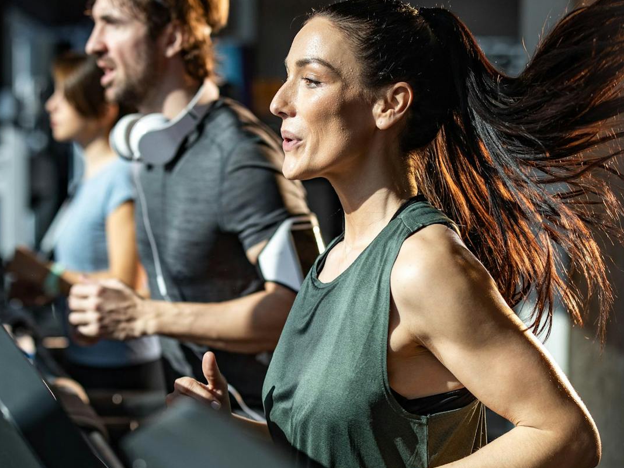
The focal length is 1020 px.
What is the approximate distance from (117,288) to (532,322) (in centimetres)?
74

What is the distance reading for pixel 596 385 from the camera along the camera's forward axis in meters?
1.77

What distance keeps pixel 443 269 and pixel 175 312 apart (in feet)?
2.42

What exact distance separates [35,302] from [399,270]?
1885 millimetres

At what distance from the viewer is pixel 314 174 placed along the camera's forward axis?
1.05m

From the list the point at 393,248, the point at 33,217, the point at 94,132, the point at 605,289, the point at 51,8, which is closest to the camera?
the point at 393,248

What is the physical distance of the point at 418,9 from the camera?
1.08 metres

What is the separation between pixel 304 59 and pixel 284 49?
0.50ft

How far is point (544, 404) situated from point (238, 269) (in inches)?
28.3

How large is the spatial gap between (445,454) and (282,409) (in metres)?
0.18

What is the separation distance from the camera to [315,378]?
104 cm

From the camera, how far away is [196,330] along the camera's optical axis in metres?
1.56

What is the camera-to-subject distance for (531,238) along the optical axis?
1.14 meters

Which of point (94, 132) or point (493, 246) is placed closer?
point (493, 246)

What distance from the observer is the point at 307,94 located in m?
1.04

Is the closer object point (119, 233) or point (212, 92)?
point (212, 92)

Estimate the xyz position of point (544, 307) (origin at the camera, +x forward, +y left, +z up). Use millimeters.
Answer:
(1170, -266, -84)

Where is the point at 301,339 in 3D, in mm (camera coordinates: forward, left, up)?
(1094, 11, -114)

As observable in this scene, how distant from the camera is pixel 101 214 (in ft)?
8.85

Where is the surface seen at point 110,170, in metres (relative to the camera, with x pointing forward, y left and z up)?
(2.69, 0.53, 0.17)

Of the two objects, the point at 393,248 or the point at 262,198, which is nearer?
the point at 393,248

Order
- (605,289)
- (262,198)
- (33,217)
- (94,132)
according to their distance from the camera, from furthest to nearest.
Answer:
1. (33,217)
2. (94,132)
3. (262,198)
4. (605,289)

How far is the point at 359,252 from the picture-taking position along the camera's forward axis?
1083 millimetres
